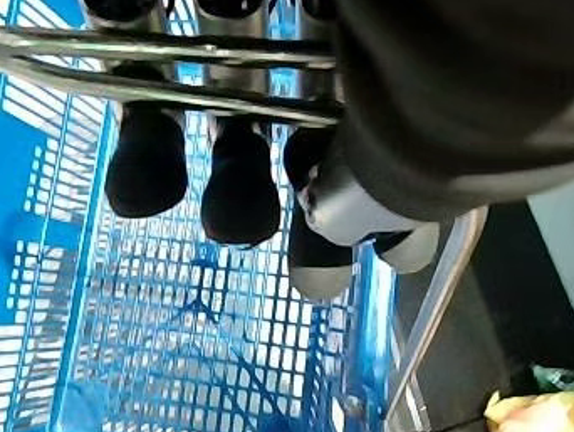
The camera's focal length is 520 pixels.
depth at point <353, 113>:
7.5cm
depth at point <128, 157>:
12.4cm
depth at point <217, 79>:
12.0cm
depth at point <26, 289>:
34.7cm
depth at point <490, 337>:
63.5cm
